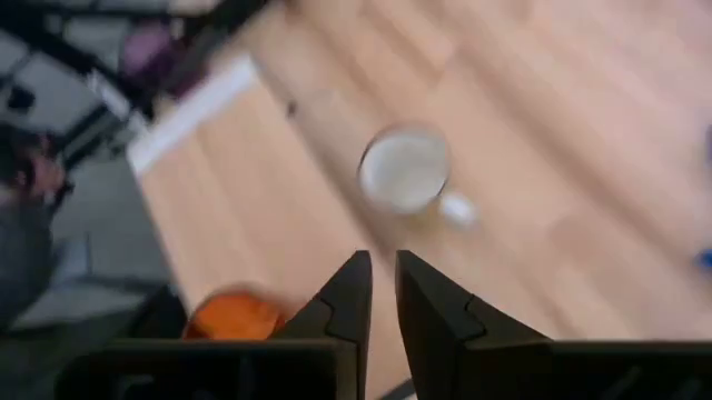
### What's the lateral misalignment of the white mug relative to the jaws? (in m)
Right: 0.042 metres

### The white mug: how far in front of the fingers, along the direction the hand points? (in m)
0.263 metres

